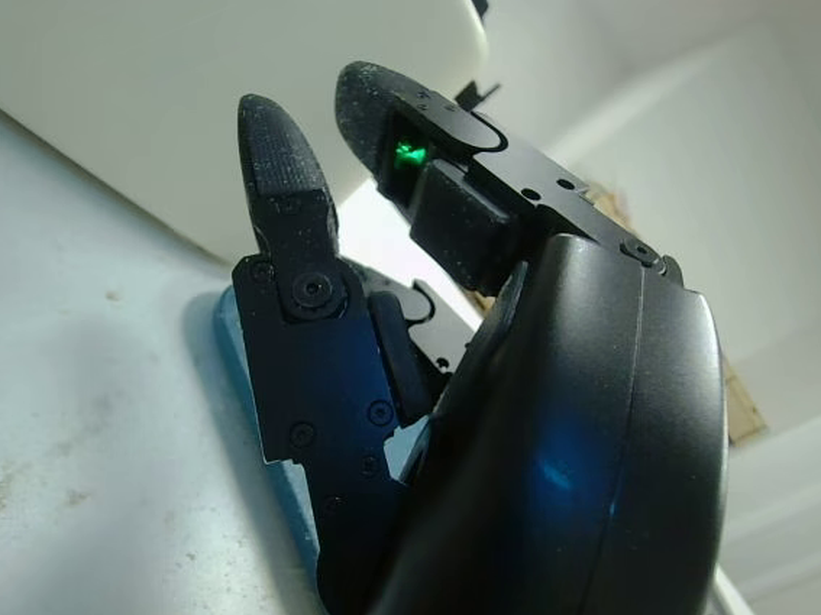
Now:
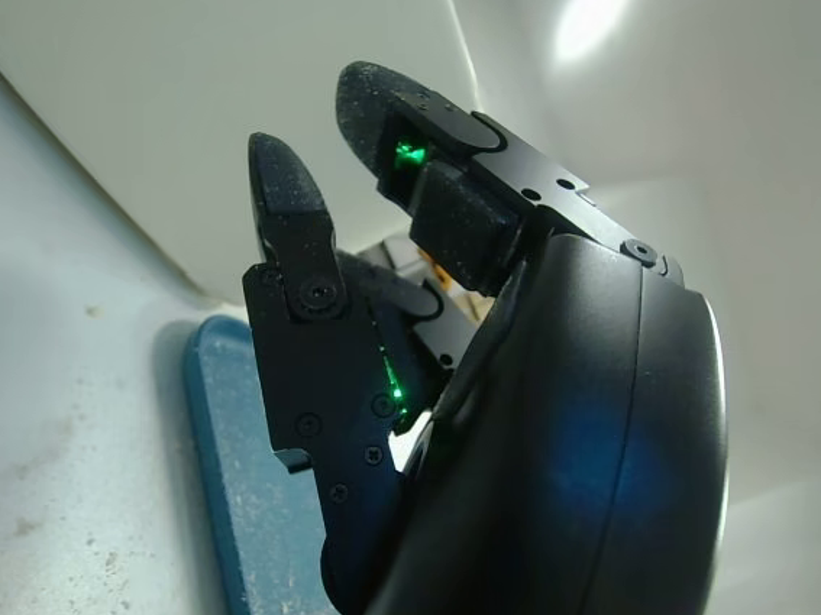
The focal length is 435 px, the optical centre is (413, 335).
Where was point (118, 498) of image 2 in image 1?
[167, 462]
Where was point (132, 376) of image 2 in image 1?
[164, 350]
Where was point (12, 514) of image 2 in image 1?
[61, 487]
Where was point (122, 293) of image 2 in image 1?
[141, 274]
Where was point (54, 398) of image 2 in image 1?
[87, 380]
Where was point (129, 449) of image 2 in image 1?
[172, 417]
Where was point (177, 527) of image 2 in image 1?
[234, 482]
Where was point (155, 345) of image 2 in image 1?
[184, 318]
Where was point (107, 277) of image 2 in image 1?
[123, 262]
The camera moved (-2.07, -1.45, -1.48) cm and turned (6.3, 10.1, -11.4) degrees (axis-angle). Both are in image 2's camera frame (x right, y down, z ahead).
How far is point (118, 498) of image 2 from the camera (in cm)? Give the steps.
Same point in image 1: (167, 462)
Lens distortion: small
Without the rotation = (167, 462) rotated by (-6.3, -10.1, 11.4) degrees = (11, 468)
Shift in x = 11 - 118 = -107 px
Pixels from centre = 11 - 413 = -402 px
Depth = (focal length * move right - pixels from centre * move ahead) / shift = (435 * (-2.07) - (-402) * (-1.48)) / (-107) = (-900.45 - 594.96) / (-107) = -1495.41 / (-107) = 14.0 cm
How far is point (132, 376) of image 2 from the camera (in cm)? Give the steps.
Same point in image 1: (164, 350)
Lens distortion: small
Without the rotation = (164, 350) rotated by (-6.3, -10.1, 11.4) degrees = (46, 338)
Shift in x = 46 - 132 = -86 px
Pixels from centre = 46 - 413 = -367 px
Depth = (focal length * move right - pixels from centre * move ahead) / shift = (435 * (-2.07) - (-367) * (-1.48)) / (-86) = (-900.45 - 543.16) / (-86) = -1443.61 / (-86) = 16.8 cm
